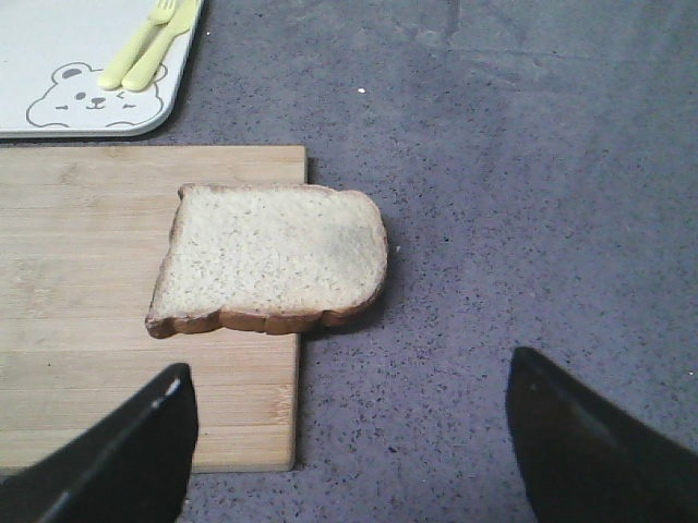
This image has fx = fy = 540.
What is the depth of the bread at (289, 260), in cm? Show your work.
Real size ≈ 13.6 cm
Edge pixels: (164, 260), (386, 260)
Apparent size = 386 - 164 = 222 px
Distance from the camera = focal length · real size / apparent size = 540 · 13.6 / 222 = 33.1 cm
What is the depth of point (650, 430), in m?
0.08
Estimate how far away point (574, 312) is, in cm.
34.2
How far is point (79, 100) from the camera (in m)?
0.47
